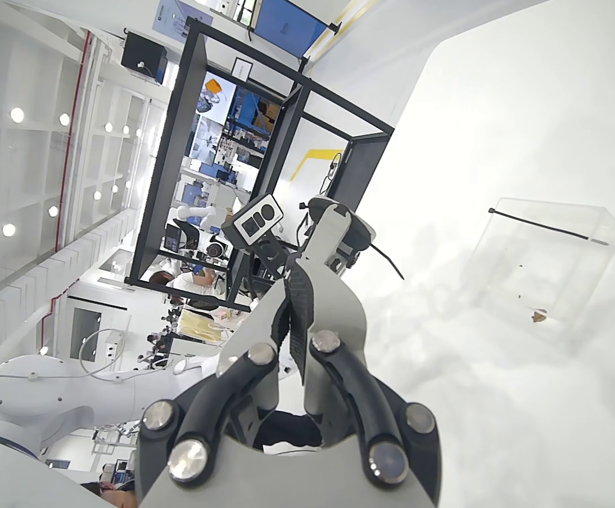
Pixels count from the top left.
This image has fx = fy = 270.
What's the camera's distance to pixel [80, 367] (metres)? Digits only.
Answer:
0.39
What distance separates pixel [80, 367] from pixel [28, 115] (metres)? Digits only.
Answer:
3.96
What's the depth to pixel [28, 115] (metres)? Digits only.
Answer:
2.68
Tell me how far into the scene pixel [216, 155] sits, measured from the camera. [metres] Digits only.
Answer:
2.90
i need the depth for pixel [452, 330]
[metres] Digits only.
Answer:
0.32
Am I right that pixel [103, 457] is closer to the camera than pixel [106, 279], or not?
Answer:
Yes
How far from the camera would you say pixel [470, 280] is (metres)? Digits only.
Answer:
0.32
